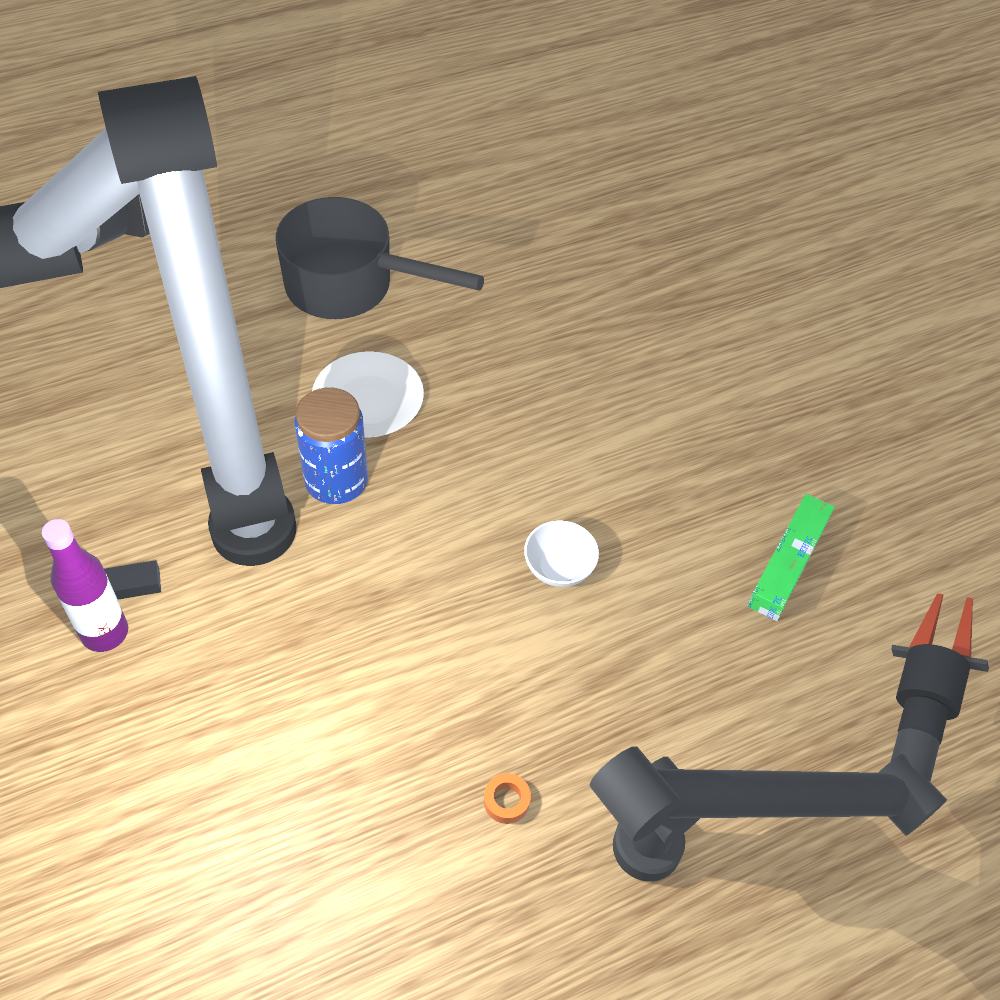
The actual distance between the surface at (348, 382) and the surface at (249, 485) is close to one foot.
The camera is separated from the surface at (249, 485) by five feet.
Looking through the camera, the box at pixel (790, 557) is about five feet away.
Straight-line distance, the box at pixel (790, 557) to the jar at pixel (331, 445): two feet.
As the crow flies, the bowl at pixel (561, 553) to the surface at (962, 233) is three feet.
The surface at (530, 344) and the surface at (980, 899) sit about three feet from each other.
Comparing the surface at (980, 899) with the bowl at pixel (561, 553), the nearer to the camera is the surface at (980, 899).
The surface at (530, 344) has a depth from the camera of six feet.
